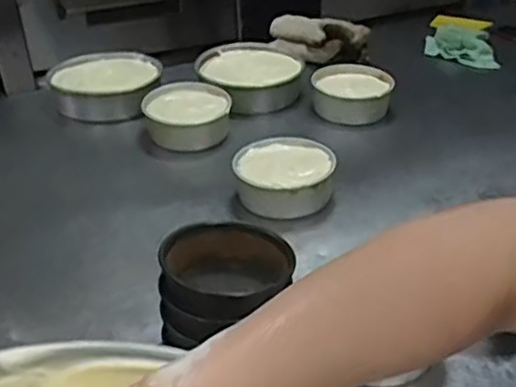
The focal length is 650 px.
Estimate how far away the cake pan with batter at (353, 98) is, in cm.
154.8
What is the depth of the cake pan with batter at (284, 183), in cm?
124.1
